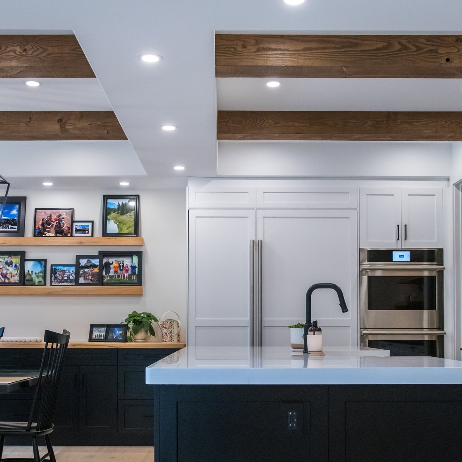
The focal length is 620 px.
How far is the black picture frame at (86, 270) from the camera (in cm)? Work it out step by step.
Endpoints: (88, 254), (88, 285)
Physical span ≈ 29.9 cm
Apparent span = 285 - 254 = 31 px
Distance from the camera = focal length * physical span / apparent span = 620 * 29.9 / 31 = 598.0 cm
